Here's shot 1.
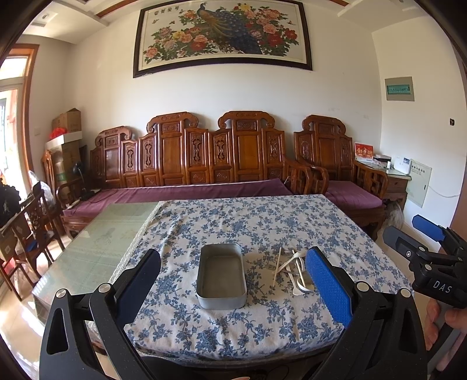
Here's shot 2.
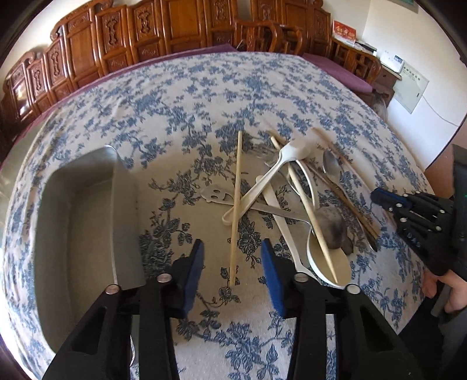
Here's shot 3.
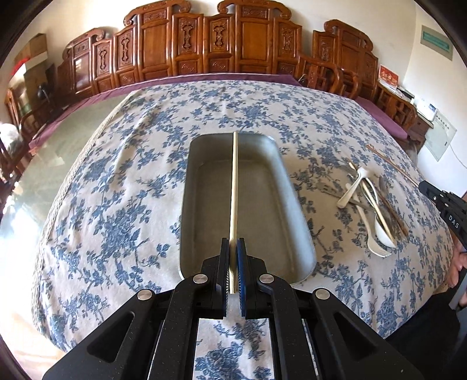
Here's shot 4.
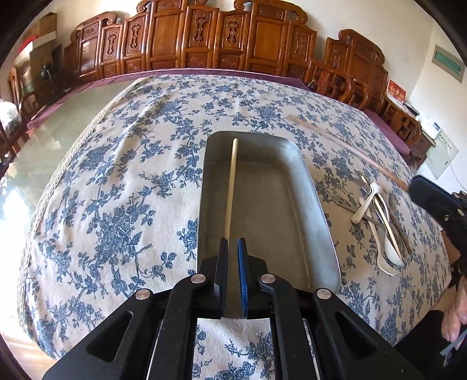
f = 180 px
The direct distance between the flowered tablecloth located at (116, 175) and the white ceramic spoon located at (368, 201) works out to 41 centimetres.
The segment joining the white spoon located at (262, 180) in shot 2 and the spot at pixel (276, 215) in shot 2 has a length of 4 centimetres.
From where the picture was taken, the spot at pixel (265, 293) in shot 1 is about 44 centimetres away.
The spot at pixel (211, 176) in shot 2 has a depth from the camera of 20 centimetres.
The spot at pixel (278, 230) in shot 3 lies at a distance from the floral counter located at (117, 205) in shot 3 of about 24 centimetres.
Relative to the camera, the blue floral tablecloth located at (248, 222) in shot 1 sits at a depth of 78 centimetres.
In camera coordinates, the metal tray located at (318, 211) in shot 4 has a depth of 17 centimetres.
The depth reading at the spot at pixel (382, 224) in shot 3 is 21 centimetres.
